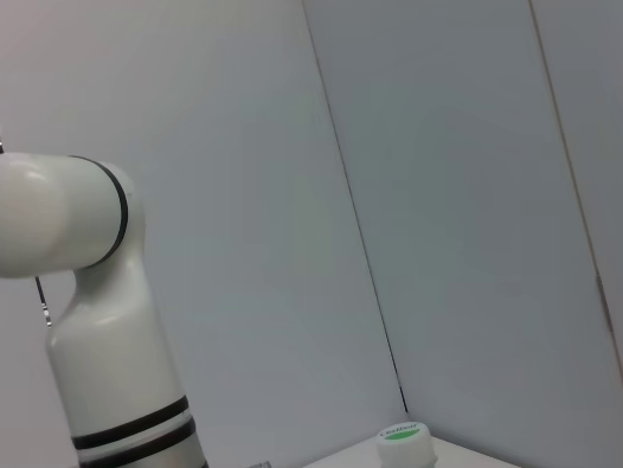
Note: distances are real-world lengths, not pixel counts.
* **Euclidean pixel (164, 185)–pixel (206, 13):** 21.8 cm
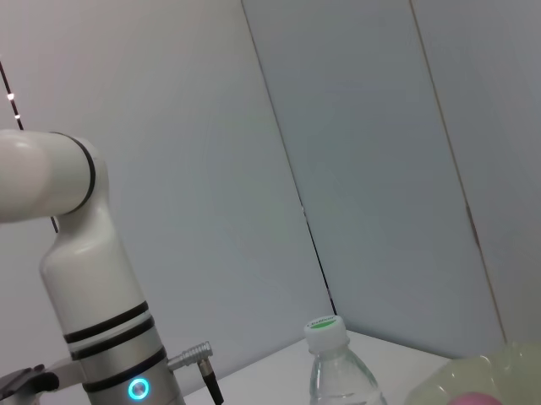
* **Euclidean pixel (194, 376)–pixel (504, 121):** 60.7 cm
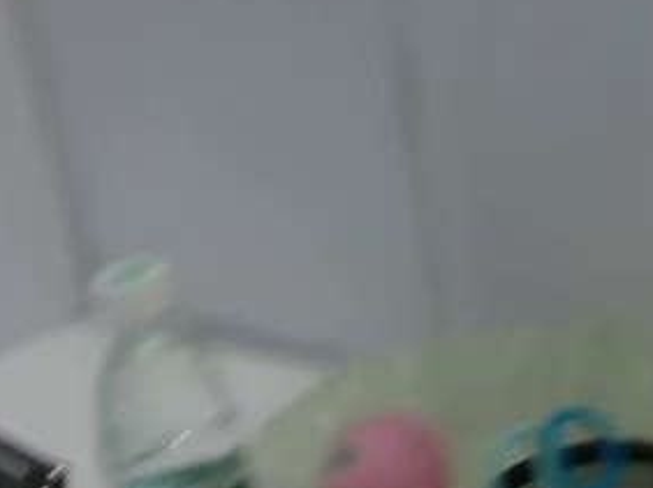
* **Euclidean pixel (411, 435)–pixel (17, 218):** 50.0 cm
